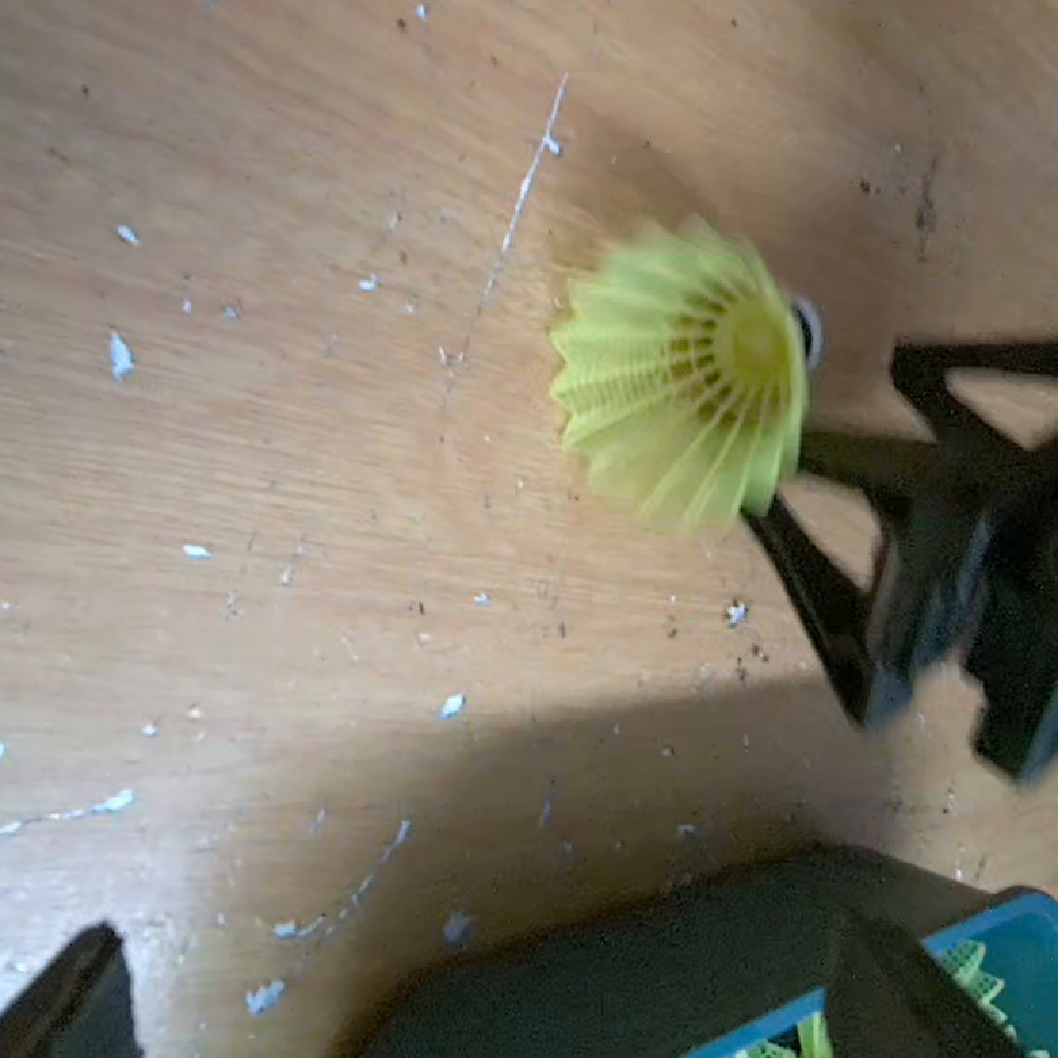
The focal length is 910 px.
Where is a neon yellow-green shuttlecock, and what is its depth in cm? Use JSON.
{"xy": [686, 358], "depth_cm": 24.4}
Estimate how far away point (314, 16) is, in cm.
19.3
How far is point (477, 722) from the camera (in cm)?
23.1
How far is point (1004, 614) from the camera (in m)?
0.184
